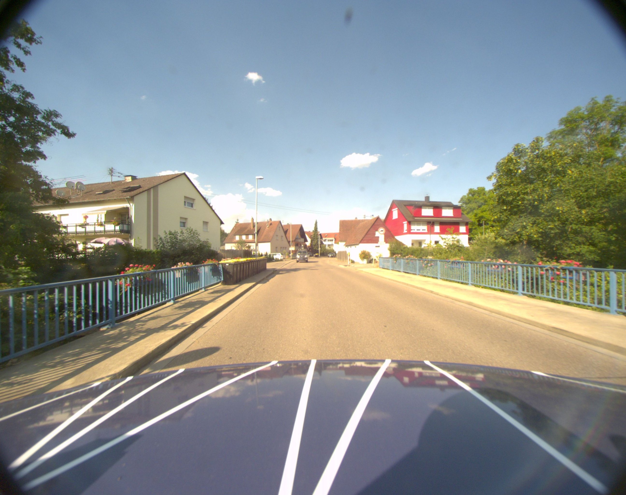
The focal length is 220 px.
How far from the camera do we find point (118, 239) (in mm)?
20333

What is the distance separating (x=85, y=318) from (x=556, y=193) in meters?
22.6

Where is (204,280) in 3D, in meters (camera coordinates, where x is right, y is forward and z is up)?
(-4.27, 8.57, -1.20)

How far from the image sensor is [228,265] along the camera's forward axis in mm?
9754

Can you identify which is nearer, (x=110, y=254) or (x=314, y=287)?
(x=314, y=287)

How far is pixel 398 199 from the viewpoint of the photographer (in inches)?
1489

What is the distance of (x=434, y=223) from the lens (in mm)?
34718

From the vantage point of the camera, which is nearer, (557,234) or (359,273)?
(557,234)

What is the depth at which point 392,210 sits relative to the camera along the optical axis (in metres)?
38.7

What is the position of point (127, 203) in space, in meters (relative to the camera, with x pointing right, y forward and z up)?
(-17.84, 20.98, 4.42)

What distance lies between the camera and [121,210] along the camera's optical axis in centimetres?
2218

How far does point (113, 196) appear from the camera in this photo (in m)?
22.1

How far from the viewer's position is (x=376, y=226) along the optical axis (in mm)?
33551

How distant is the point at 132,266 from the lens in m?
13.6

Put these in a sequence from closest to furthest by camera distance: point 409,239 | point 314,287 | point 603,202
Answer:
point 314,287 → point 603,202 → point 409,239

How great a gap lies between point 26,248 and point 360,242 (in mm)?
30574

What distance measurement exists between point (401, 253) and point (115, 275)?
19306 millimetres

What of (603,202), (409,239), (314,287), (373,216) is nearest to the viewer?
(314,287)

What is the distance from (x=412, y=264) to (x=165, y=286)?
501 inches

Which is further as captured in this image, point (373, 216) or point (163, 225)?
point (373, 216)

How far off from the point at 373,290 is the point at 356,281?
9.04 feet

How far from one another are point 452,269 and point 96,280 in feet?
59.9

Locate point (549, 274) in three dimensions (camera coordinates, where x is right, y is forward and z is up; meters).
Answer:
(6.37, 5.94, -0.66)
